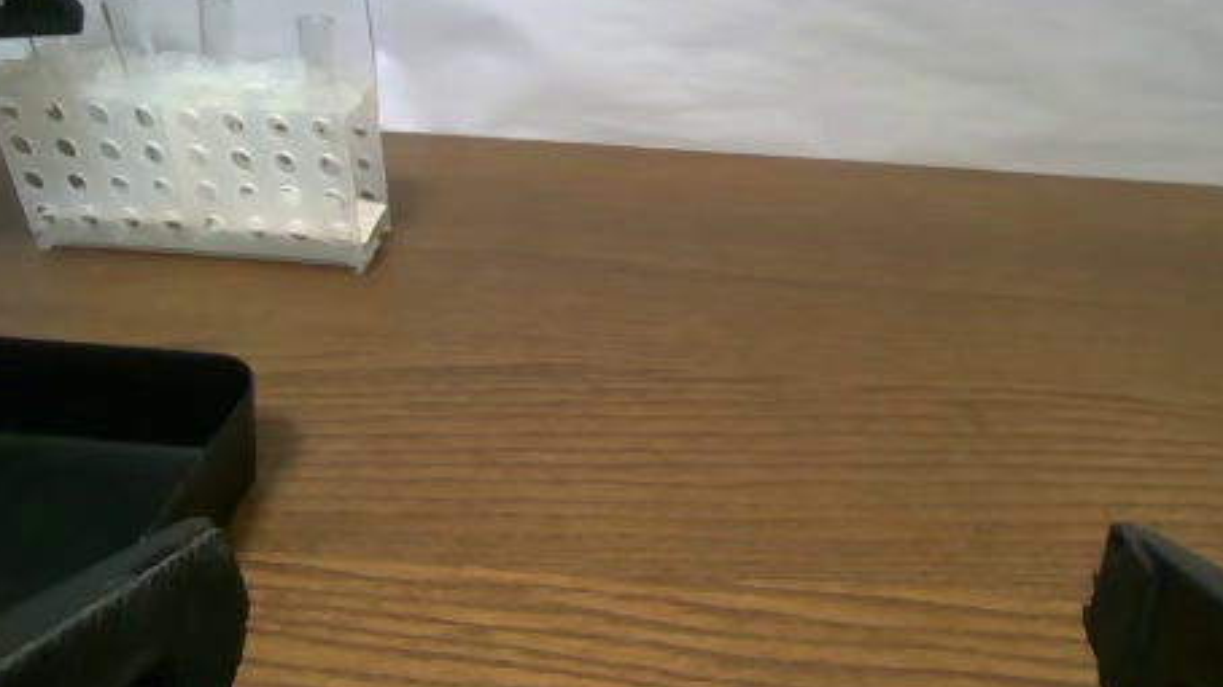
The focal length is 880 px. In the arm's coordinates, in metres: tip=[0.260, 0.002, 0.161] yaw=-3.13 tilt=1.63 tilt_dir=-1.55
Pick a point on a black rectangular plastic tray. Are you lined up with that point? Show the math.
Black rectangular plastic tray: pixel (6, 451)
Where the gripper would land if lowered vertically: below the image
Error right in the image ≈ -0.256 m
Error up in the image ≈ 0.170 m
Image right, in the arm's axes = (cos(yaw), sin(yaw)) = (cos(-3.13), sin(-3.13)) = (-1.000, -0.012)
Image up, in the arm's axes = (-sin(yaw), cos(yaw)) = (0.012, -1.000)
Move = error right × image right + error up × image up = -0.256 × (-1.000, -0.012) + 0.170 × (0.012, -1.000) = (0.258, -0.167) m
New position = tip + move = (0.260, 0.002) + (0.258, -0.167) = (0.518, -0.165) m
Distance to move = √(0.258² + (-0.167)²) = 0.307 m
Lined up (within 0.02 m)? 0.307 ≥ 0.02, so no
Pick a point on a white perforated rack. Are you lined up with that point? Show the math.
White perforated rack: pixel (197, 154)
Where the gripper would land if lowered vertically: below the image
Error right in the image ≈ -0.251 m
Error up in the image ≈ 0.325 m
Image right, in the arm's axes = (cos(yaw), sin(yaw)) = (cos(-3.13), sin(-3.13)) = (-1.000, -0.012)
Image up, in the arm's axes = (-sin(yaw), cos(yaw)) = (0.012, -1.000)
Move = error right × image right + error up × image up = -0.251 × (-1.000, -0.012) + 0.325 × (0.012, -1.000) = (0.255, -0.322) m
New position = tip + move = (0.260, 0.002) + (0.255, -0.322) = (0.515, -0.320) m
Distance to move = √(0.255² + (-0.322)²) = 0.411 m
Lined up (within 0.02 m)? 0.411 ≥ 0.02, so no
